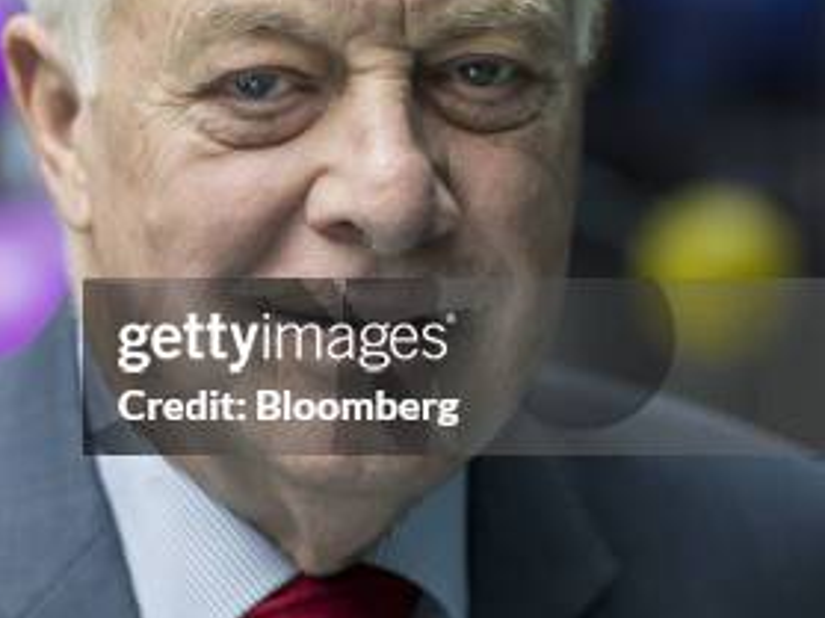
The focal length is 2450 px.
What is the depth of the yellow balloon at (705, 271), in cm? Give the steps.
Endpoints: (718, 183), (717, 359)
True span ~ 27.3 cm
Apparent span = sqrt((718 - 717)**2 + (359 - 183)**2) = 176 px
Distance from the camera = focal length * true span / apparent span = 2450 * 27.3 / 176 = 380.0 cm
